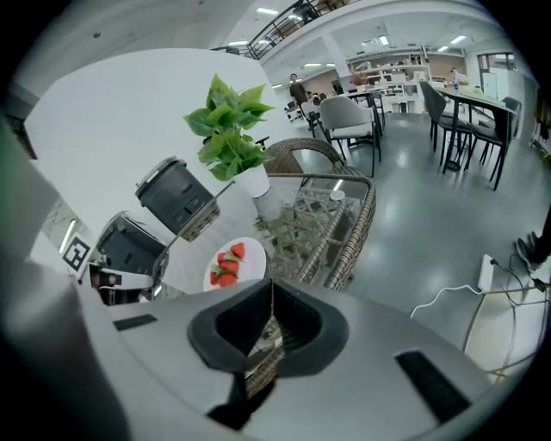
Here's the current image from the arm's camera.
Checking: how far is the surface at column 159, row 257 from my camera right now? 0.474 m
Checking: how far is the surface at column 352, row 111 from my camera right now? 0.742 m
Checking: how far is the surface at column 272, row 186 from my camera right now? 0.427 m
Checking: how far is the surface at column 167, row 139 from my camera right now? 1.194 m
Checking: how far is the surface at column 224, row 155 from my camera right now? 0.304 m
